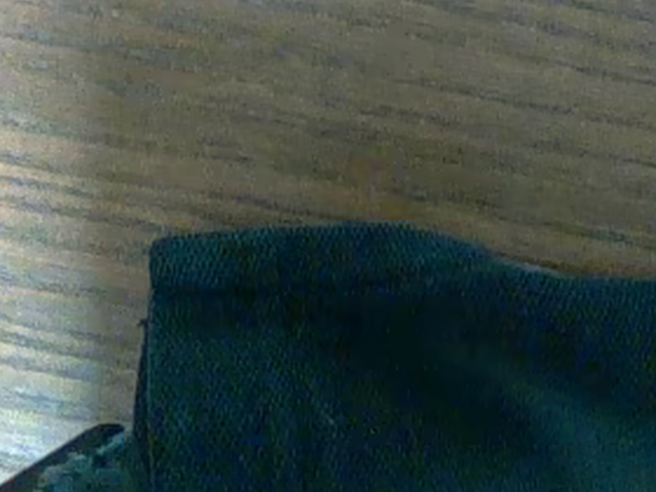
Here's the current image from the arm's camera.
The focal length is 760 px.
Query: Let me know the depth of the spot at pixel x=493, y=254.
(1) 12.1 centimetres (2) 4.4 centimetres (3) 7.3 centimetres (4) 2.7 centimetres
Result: (1) 12.1 centimetres
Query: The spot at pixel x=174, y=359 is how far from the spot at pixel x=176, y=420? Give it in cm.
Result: 0.9 centimetres
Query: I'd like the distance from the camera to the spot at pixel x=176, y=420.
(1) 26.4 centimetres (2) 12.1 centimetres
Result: (2) 12.1 centimetres
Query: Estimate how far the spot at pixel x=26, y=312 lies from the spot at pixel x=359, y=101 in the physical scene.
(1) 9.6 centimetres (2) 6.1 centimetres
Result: (2) 6.1 centimetres
